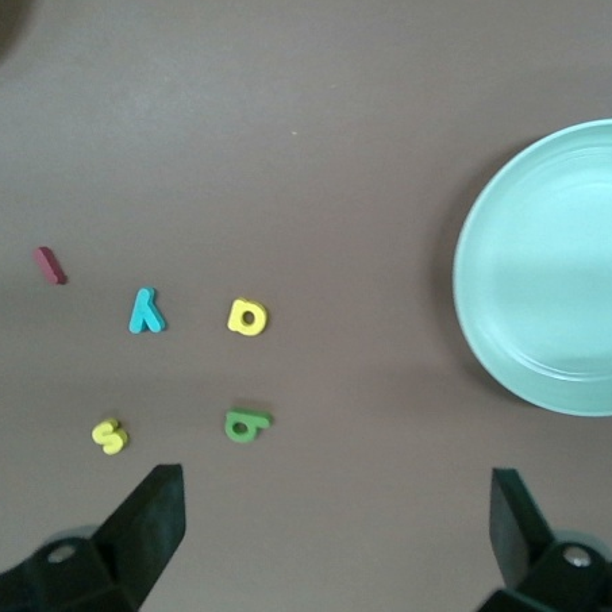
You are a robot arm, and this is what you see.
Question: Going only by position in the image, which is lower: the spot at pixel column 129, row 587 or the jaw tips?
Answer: The spot at pixel column 129, row 587 is lower in the image.

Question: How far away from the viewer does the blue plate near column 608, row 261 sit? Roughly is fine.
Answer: That's 36 cm.

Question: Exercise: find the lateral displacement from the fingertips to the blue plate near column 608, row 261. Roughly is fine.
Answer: Approximately 17 cm to the right.

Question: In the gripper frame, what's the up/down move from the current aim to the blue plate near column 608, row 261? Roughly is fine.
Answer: I'd say 6 cm up.

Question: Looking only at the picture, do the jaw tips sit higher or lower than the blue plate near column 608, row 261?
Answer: The jaw tips are lower in the picture.

